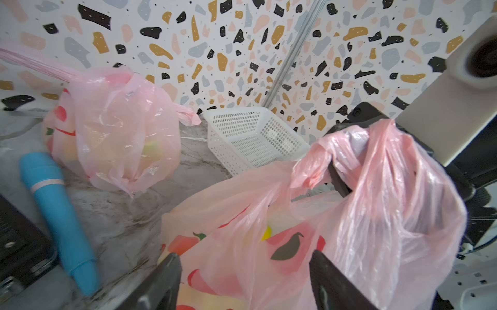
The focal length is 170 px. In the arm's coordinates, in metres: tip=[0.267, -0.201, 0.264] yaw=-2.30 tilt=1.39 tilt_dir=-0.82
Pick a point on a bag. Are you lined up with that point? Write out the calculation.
Bag: at (111, 128)
Going straight down, the gripper lands: below the image
Gap right in the image ≈ -0.168 m
Gap up in the image ≈ 0.187 m
Image right, in the arm's axes = (cos(yaw), sin(yaw)) = (cos(-2.30), sin(-2.30)) = (-0.666, -0.746)
Image up, in the arm's axes = (-sin(yaw), cos(yaw)) = (0.746, -0.666)
Move = gap right × image right + gap up × image up = -0.168 × (-0.666, -0.746) + 0.187 × (0.746, -0.666) = (0.251, 0.001) m
New position = tip + move = (0.267, -0.201) + (0.251, 0.001) = (0.518, -0.200) m
Length of the move = √(0.251² + 0.001²) = 0.251 m
Lined up (within 0.02 m)? 0.251 ≥ 0.02, so no
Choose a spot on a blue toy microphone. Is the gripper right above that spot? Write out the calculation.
Blue toy microphone: at (40, 170)
Going straight down, the gripper lands: below the image
Gap right in the image ≈ -0.254 m
Gap up in the image ≈ 0.161 m
Image right, in the arm's axes = (cos(yaw), sin(yaw)) = (cos(-2.30), sin(-2.30)) = (-0.666, -0.746)
Image up, in the arm's axes = (-sin(yaw), cos(yaw)) = (0.746, -0.666)
Move = gap right × image right + gap up × image up = -0.254 × (-0.666, -0.746) + 0.161 × (0.746, -0.666) = (0.289, 0.082) m
New position = tip + move = (0.267, -0.201) + (0.289, 0.082) = (0.556, -0.119) m
Length of the move = √(0.289² + 0.082²) = 0.300 m
Lined up (within 0.02 m)? 0.300 ≥ 0.02, so no
